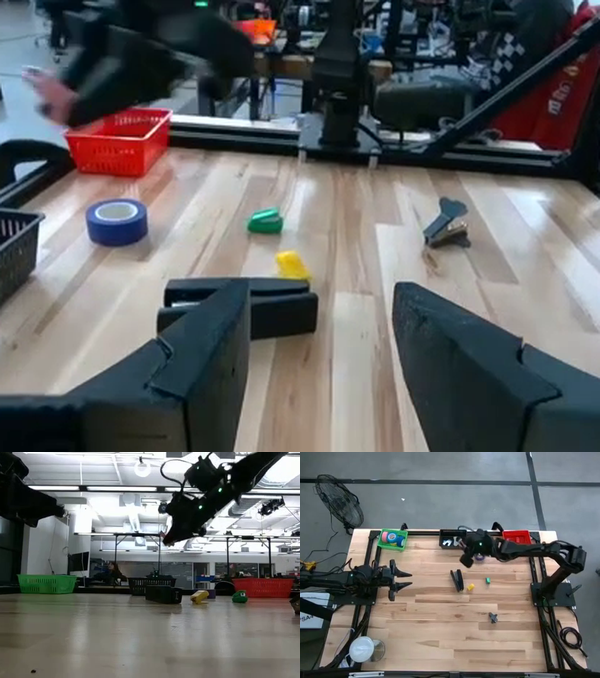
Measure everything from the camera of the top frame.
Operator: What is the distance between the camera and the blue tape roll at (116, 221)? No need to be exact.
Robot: roughly 47 cm
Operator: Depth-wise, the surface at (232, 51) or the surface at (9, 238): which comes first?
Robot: the surface at (232, 51)
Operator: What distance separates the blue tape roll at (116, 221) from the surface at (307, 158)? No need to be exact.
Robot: roughly 34 cm
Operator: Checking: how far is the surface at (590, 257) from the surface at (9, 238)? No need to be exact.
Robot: roughly 58 cm
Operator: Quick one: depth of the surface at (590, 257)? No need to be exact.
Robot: roughly 51 cm
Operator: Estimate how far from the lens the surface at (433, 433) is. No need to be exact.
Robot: roughly 9 cm
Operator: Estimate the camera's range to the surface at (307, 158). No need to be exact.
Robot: roughly 73 cm
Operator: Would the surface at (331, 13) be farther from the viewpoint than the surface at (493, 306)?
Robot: yes
